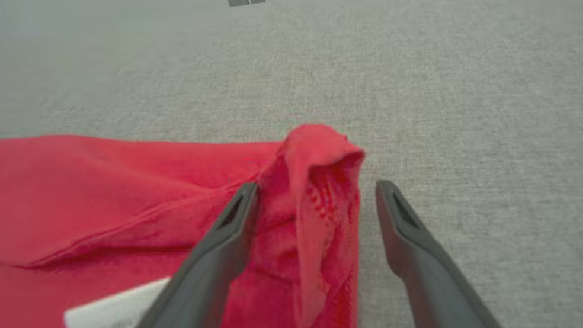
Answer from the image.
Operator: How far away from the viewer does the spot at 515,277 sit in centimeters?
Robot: Close to 9.3 cm.
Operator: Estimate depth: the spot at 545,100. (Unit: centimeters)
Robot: Maybe 13.7 cm.
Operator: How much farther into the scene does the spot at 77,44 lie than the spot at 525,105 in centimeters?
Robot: by 16.1 cm
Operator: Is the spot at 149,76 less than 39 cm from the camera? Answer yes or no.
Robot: Yes.
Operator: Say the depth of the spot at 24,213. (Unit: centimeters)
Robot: Approximately 14.1 cm.
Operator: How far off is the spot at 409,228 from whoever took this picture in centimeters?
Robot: Approximately 8.2 cm.
